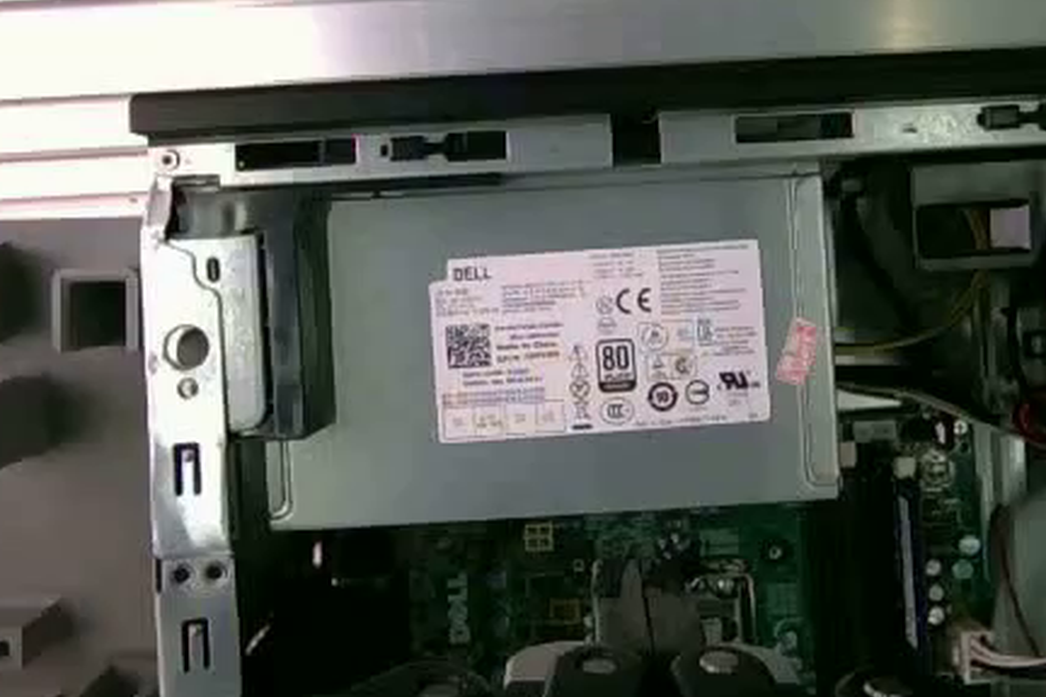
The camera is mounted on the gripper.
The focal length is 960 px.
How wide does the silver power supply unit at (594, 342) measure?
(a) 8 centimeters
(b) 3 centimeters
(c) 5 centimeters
a
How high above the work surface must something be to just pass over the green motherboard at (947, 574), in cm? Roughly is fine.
4 centimeters
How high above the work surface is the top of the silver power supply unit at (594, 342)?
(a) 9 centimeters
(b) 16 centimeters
b
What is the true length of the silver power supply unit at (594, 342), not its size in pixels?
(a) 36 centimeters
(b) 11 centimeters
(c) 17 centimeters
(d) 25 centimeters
b
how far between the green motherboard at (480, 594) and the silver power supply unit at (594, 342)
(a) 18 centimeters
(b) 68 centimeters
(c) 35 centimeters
a
